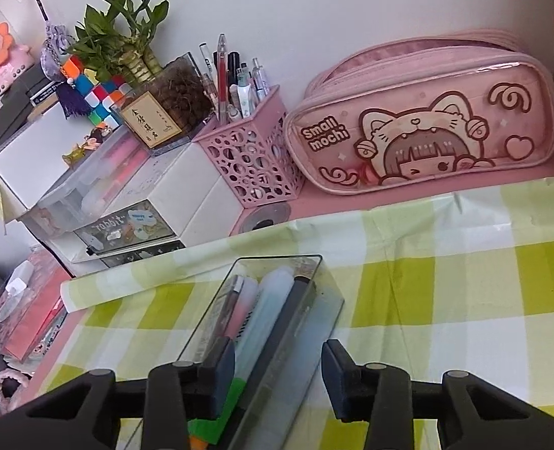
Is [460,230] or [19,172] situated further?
[19,172]

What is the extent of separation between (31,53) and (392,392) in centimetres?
54.1

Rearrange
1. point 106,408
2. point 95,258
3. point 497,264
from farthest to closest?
point 95,258 → point 497,264 → point 106,408

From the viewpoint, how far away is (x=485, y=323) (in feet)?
0.625

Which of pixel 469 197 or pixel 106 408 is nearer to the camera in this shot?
pixel 106 408

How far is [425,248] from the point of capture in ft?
0.835

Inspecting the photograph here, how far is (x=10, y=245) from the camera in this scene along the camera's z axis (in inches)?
33.67

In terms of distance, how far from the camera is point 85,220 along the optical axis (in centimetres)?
36.1

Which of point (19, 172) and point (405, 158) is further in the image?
point (19, 172)

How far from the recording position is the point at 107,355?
347 mm

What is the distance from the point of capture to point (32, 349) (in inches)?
22.74

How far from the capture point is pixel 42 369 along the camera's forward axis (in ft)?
1.297

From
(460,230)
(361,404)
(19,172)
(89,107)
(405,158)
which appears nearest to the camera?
(361,404)

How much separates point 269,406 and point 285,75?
31.6cm

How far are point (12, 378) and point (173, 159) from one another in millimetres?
667

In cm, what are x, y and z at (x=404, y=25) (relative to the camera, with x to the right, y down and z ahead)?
(11.6, -18.7, 30.0)

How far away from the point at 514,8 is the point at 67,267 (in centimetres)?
61.1

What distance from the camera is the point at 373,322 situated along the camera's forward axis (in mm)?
232

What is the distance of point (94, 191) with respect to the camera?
0.356 metres

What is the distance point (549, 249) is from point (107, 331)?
1.385 feet

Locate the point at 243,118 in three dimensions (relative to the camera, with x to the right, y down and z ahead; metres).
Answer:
(-0.031, -0.101, 0.348)

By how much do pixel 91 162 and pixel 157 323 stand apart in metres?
0.177

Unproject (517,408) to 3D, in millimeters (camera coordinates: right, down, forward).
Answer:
(51, 37, 61)
